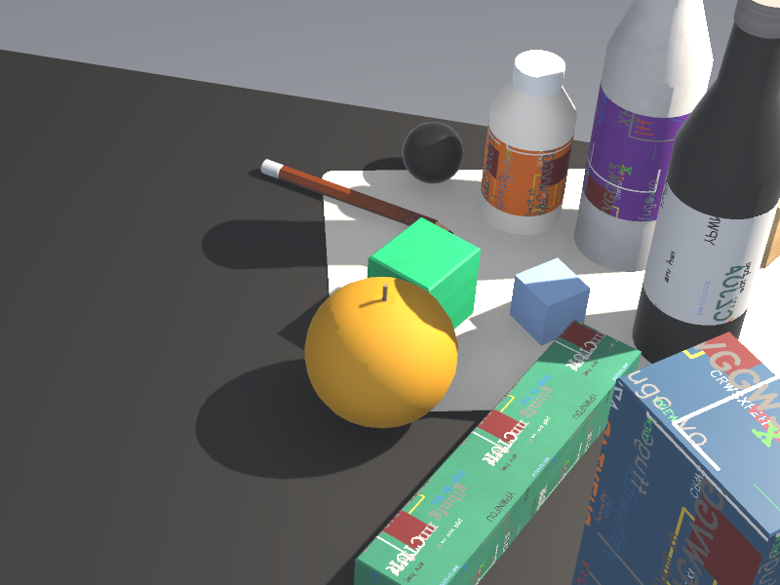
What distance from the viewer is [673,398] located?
1.903 ft

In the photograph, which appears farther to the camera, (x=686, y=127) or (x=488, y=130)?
(x=488, y=130)

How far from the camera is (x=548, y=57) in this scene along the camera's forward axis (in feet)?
2.828

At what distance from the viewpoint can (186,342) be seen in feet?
2.706

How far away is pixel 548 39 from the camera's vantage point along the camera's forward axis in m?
2.642

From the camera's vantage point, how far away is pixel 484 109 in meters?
2.466

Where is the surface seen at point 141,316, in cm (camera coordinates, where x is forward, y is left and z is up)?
(83.9, 14.4, -1.4)

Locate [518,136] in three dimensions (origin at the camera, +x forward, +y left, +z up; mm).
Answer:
(862, -76, 93)

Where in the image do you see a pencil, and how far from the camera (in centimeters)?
(344, 194), 91.9 centimeters

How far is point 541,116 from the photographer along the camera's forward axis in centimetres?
85.7

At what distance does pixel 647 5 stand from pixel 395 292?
0.210 m

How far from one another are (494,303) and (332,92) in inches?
65.65

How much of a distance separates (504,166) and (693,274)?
0.156 meters

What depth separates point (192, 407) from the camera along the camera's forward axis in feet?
2.586

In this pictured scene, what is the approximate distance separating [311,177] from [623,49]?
0.228 m

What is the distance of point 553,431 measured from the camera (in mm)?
738

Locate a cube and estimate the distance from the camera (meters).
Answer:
(548, 300), 0.819 meters

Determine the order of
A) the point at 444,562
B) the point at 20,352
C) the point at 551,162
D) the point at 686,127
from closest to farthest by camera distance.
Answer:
the point at 444,562 → the point at 686,127 → the point at 20,352 → the point at 551,162

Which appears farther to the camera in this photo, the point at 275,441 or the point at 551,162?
the point at 551,162
